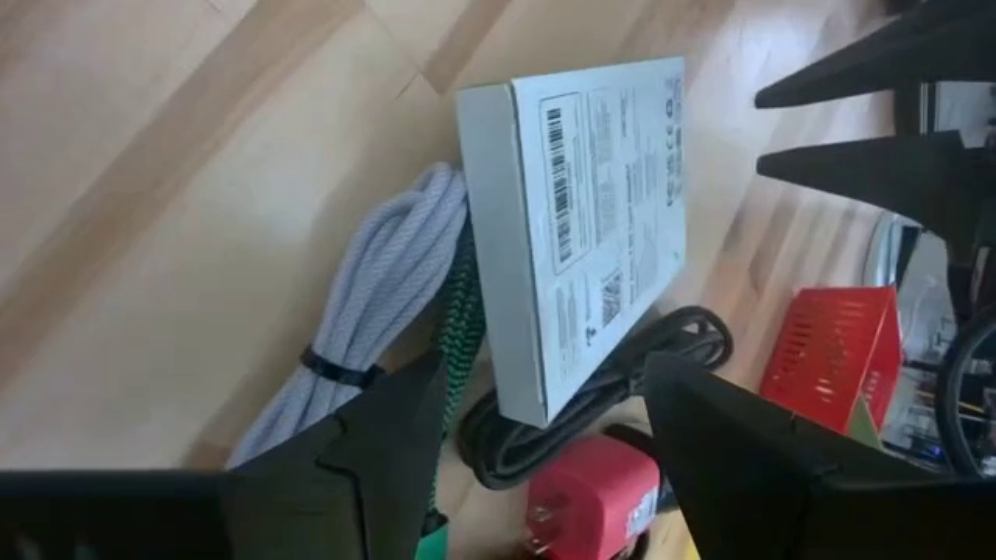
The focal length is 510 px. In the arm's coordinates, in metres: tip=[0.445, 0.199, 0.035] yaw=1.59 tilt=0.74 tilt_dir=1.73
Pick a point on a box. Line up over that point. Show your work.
Box: pixel (584, 203)
Going straight down, the gripper lands at: (481, 339)
Offset right in the image ≈ 0.027 m
Offset up in the image ≈ 0.032 m
Image right, in the arm's axes = (cos(yaw), sin(yaw)) = (cos(1.59), sin(1.59)) = (-0.019, 1.000)
Image up, in the arm's axes = (-sin(yaw), cos(yaw)) = (-1.000, -0.019)
Move = offset right · image right + offset up · image up = 0.027 · (-0.019, 1.000) + 0.032 · (-1.000, -0.019) = (-0.033, 0.026) m
New position = tip + move = (0.445, 0.199) + (-0.033, 0.026) = (0.412, 0.225) m
Length of the move = √((-0.033)² + 0.026²) = 0.042 m
Lined up before moving (within 0.02 m)? 0.042 ≥ 0.02, so no
